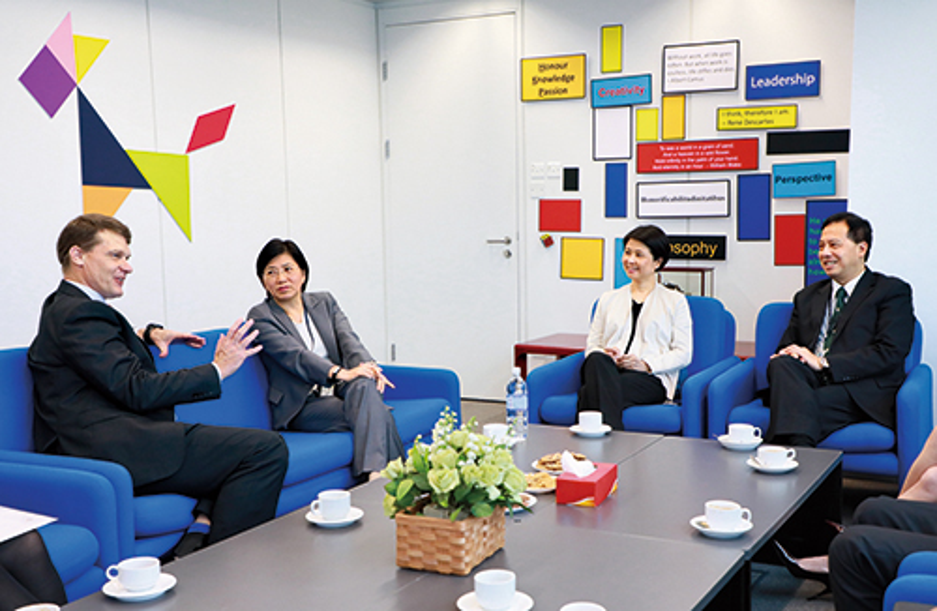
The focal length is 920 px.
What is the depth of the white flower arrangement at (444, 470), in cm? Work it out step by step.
Edge pixels: (381, 473), (524, 473)
Actual size: about 32.7 cm
Apparent size = 524 - 381 = 143 px
Distance from the camera = focal length * actual size / apparent size = 920 * 32.7 / 143 = 210.4 cm
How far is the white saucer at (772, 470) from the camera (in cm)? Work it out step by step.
Edge pixels: (747, 463), (798, 466)
Actual size: about 16.1 cm
Apparent size = sqrt((798 - 747)^2 + (466 - 463)^2) = 51 px
Distance from the camera = focal length * actual size / apparent size = 920 * 16.1 / 51 = 290.4 cm
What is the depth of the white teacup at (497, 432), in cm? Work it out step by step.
Edge pixels: (482, 433), (509, 433)
Actual size: about 9.1 cm
Apparent size = 509 - 482 = 27 px
Distance from the camera = focal length * actual size / apparent size = 920 * 9.1 / 27 = 310.1 cm
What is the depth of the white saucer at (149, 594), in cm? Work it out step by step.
Edge pixels: (102, 592), (176, 583)
Actual size: about 16.0 cm
Apparent size = sqrt((176 - 102)^2 + (592 - 583)^2) = 75 px
Distance from the camera = focal length * actual size / apparent size = 920 * 16.0 / 75 = 196.3 cm
